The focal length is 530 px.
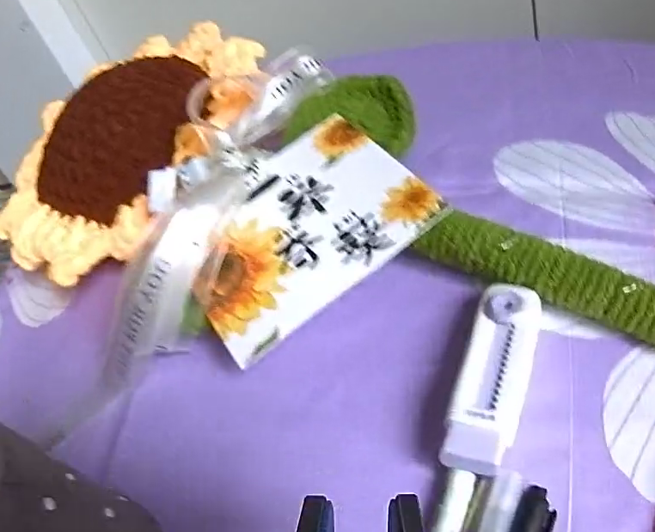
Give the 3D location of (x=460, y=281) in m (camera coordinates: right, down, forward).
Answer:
(0.056, 0.006, 0.222)

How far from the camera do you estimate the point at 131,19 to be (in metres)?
0.58

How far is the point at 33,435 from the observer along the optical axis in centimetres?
24.2

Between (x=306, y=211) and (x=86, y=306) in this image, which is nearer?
(x=306, y=211)

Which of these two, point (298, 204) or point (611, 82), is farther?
point (611, 82)

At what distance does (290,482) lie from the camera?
0.606ft

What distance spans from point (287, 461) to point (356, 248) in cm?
8.9

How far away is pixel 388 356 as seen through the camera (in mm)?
208

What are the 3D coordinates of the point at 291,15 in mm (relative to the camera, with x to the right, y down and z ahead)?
(-44, -291, 562)

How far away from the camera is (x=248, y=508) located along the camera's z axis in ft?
0.60

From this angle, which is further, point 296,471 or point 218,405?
point 218,405

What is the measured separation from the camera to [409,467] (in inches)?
6.92

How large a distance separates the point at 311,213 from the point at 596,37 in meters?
0.47

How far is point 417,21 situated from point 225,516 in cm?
53.7

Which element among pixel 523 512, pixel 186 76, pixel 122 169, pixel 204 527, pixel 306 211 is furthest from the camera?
pixel 186 76

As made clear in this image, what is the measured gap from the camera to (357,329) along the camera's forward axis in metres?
0.22

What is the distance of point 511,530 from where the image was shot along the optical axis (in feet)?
0.47

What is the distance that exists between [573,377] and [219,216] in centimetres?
15.4

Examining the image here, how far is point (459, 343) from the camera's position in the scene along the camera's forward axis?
0.20 metres

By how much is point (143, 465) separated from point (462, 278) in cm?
16.0

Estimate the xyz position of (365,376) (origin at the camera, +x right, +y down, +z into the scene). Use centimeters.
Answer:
(1.5, 4.3, 20.5)

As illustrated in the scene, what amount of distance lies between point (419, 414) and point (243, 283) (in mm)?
92

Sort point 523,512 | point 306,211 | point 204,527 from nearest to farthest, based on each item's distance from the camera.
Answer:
point 523,512
point 204,527
point 306,211
